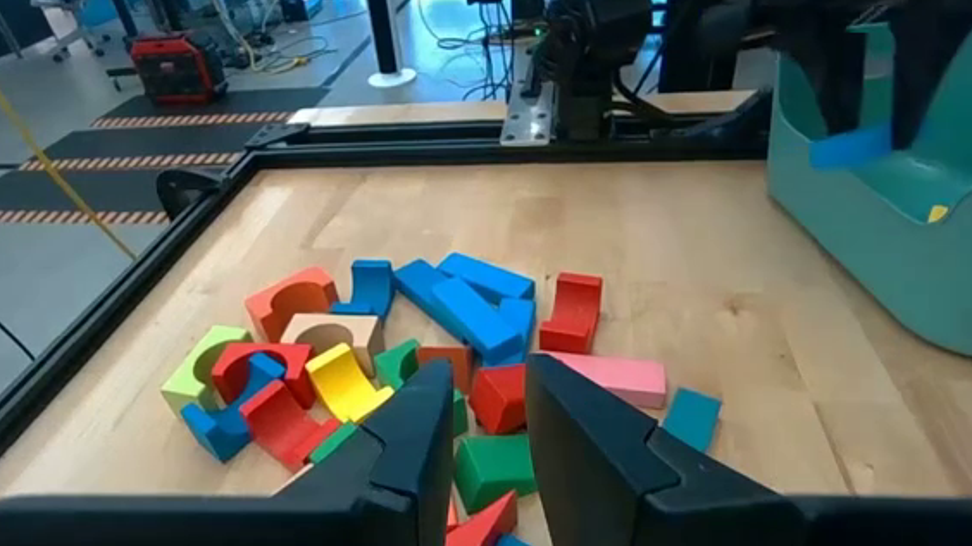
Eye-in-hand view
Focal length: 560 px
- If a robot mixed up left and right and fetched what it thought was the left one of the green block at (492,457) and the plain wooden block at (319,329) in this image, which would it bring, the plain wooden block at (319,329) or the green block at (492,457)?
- the green block
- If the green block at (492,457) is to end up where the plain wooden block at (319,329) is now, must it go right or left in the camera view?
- left
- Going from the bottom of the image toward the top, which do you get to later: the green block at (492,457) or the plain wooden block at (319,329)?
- the plain wooden block
